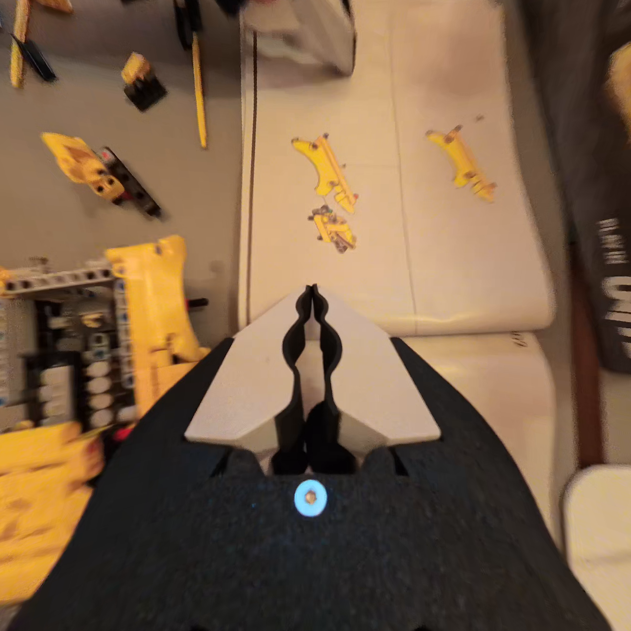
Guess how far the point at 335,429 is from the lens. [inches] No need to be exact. 3in.
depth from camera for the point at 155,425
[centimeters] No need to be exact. 7cm.
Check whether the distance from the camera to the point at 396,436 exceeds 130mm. No.
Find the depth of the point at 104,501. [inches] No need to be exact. 2in.
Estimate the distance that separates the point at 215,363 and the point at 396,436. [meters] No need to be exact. 0.06m.
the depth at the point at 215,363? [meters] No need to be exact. 0.08m.
